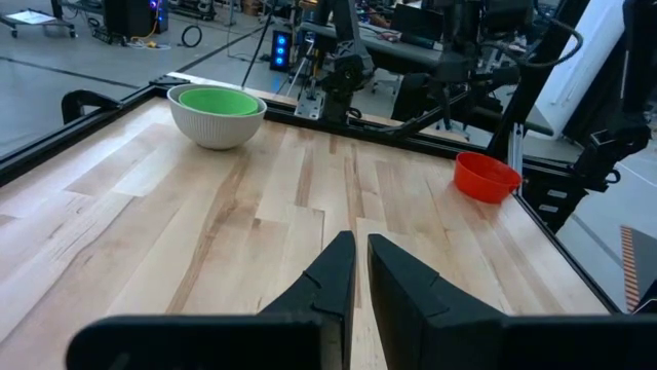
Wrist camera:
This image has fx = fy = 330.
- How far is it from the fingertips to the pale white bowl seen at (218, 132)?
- Close to 16.8 inches.
